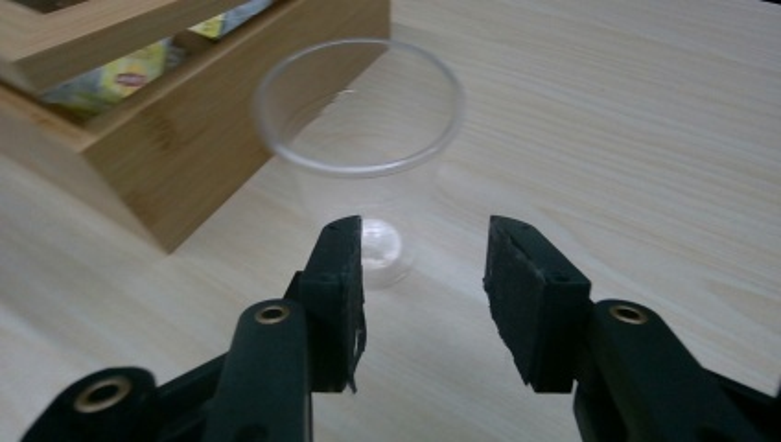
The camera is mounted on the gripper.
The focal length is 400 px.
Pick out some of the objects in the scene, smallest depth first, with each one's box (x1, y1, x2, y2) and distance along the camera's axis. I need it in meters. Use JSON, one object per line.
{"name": "yellow tea bag packet", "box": [42, 39, 169, 118], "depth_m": 0.174}
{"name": "wooden box", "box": [0, 0, 390, 250], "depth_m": 0.180}

